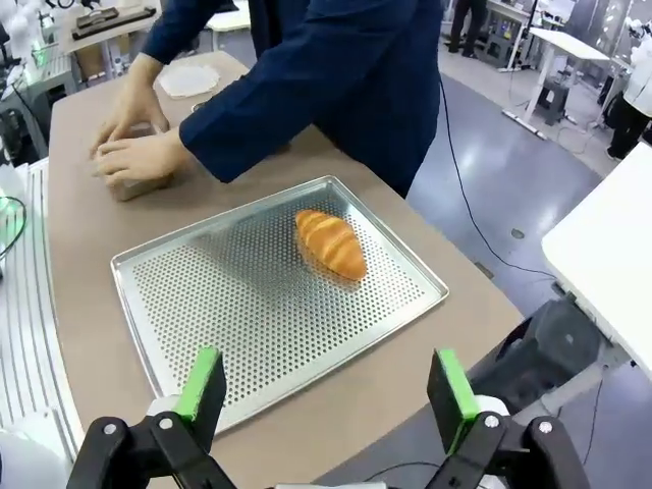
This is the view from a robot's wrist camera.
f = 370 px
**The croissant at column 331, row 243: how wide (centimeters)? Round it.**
7 cm

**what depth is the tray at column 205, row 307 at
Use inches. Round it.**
19 in

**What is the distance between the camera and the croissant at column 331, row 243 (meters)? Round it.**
0.51 m

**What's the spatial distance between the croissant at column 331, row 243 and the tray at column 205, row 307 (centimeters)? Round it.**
19 cm

